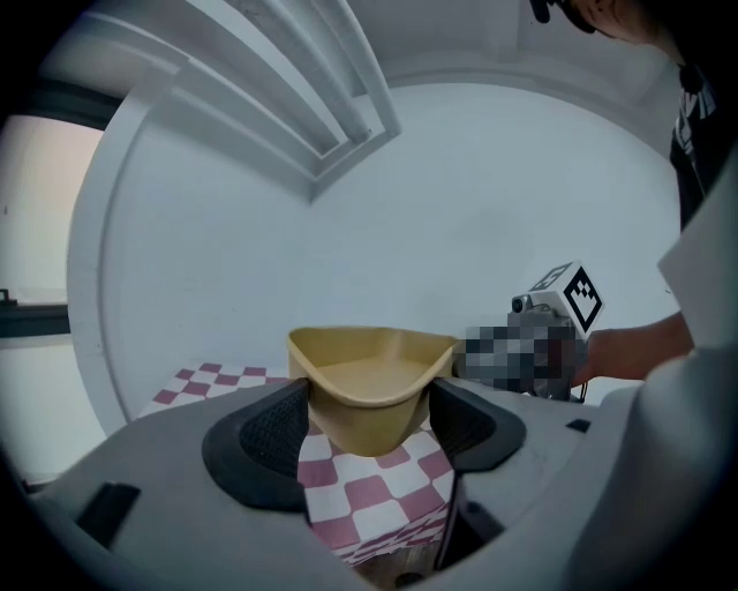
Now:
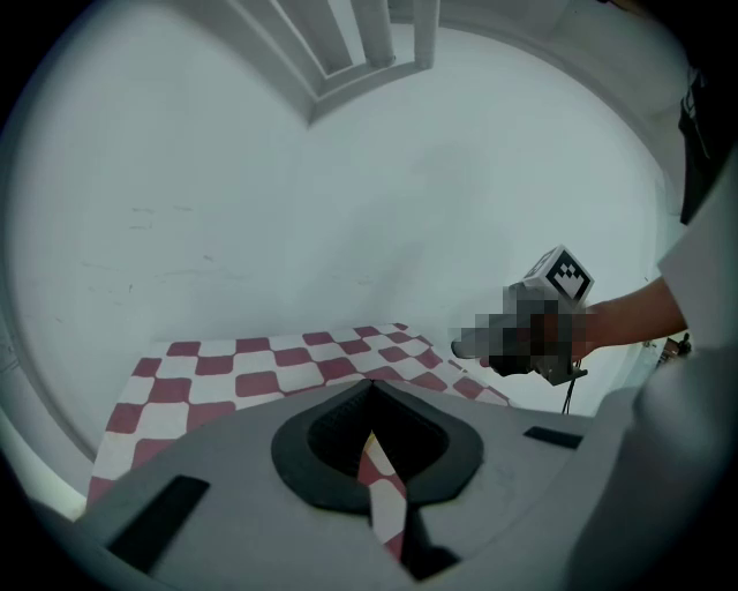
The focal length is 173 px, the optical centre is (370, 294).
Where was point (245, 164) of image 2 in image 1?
[258, 243]
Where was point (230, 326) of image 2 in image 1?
[247, 353]
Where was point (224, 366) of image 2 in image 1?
[232, 381]
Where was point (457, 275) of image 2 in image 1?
[428, 323]
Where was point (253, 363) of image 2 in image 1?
[250, 382]
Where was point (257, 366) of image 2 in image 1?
[252, 384]
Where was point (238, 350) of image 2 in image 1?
[244, 373]
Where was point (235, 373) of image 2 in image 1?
[238, 386]
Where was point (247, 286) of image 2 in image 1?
[262, 330]
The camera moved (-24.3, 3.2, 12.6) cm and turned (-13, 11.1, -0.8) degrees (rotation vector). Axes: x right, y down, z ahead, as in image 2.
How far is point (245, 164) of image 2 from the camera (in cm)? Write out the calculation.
In image 1: (258, 243)
Lens distortion: too large to triangulate
Depth by eye ≈ 42.2 cm
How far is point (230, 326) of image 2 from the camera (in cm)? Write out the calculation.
In image 1: (247, 353)
Lens distortion: too large to triangulate
Depth by eye ≈ 53.5 cm
